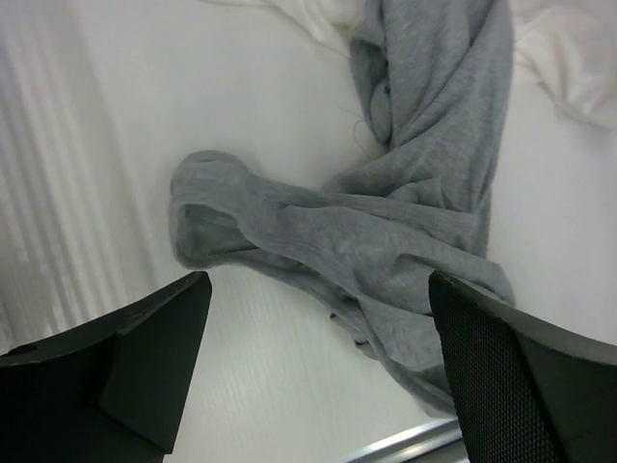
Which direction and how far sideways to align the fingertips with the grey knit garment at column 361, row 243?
Right 2.9 cm
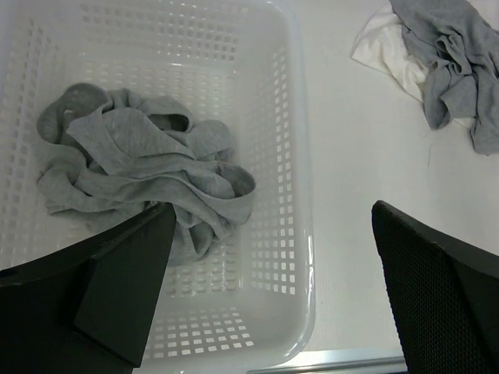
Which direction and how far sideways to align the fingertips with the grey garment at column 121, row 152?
Left 12.7 cm
